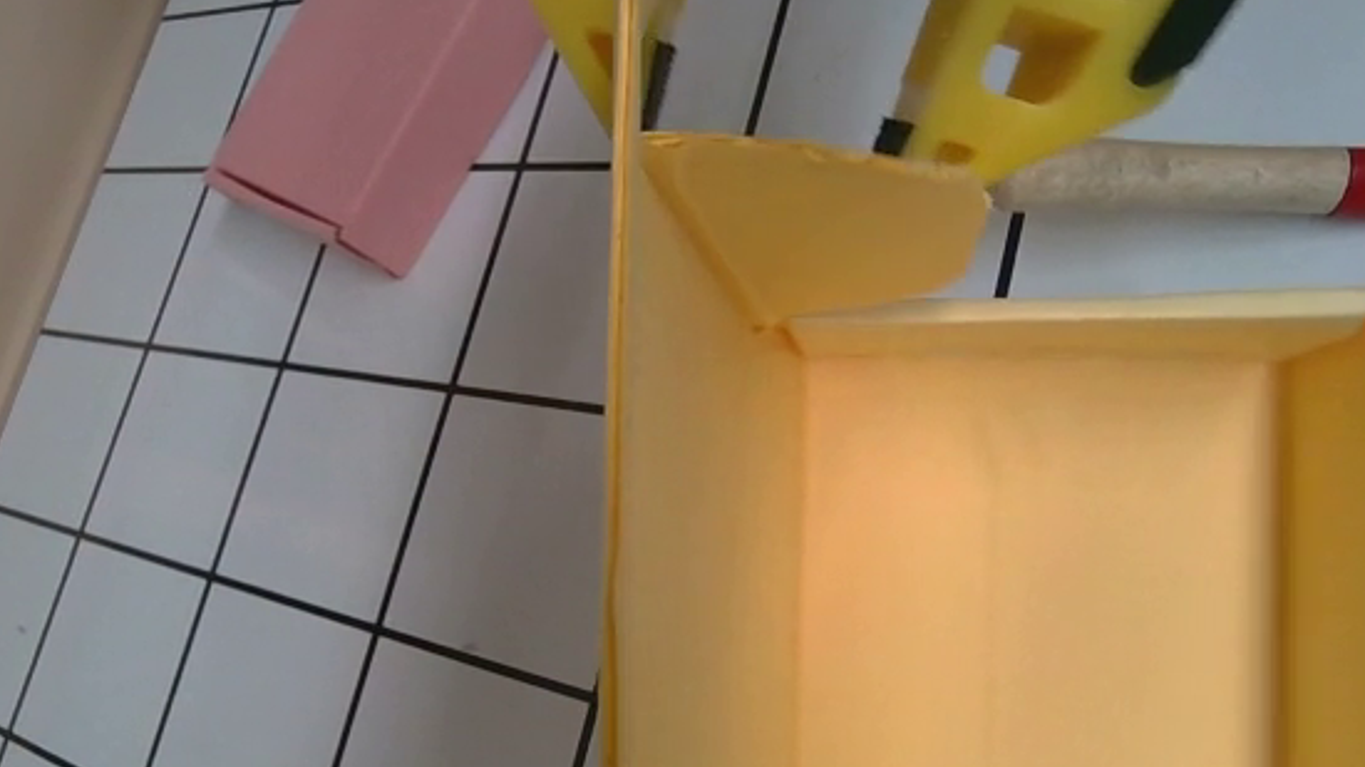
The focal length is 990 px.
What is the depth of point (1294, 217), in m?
0.27
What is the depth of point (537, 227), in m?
0.40
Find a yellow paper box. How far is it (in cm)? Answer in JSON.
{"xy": [1001, 599], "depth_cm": 21.3}
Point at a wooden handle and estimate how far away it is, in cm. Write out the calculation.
Pixel: (1299, 179)
Endpoints: (1197, 210), (1198, 146)
Span in the image = √((1198 - 1197)² + (210 - 146)²) = 64 px
True span ≈ 1.7 cm
Depth = focal length × true span / span in the image = 990 × 1.7 / 64 = 26.3 cm
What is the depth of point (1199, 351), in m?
0.20
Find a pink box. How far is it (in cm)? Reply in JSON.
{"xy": [400, 65], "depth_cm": 40.0}
